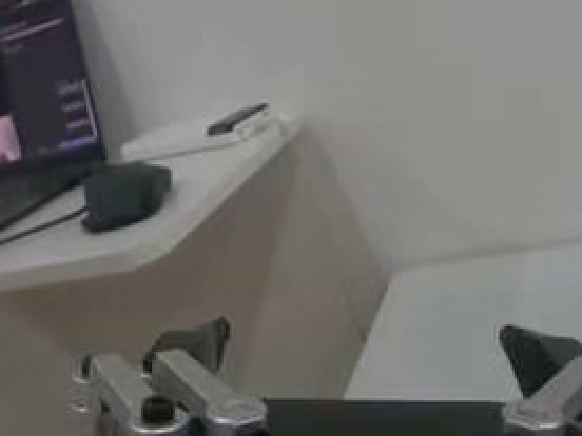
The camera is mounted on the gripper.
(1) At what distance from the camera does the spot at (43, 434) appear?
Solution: ~114.4 cm.
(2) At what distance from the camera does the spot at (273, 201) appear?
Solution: ~84.0 cm.
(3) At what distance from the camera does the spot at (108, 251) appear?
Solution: ~50.7 cm.
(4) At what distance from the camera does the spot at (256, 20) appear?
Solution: ~75.8 cm.
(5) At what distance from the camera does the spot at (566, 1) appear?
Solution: ~64.0 cm.
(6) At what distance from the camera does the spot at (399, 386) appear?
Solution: ~60.0 cm.
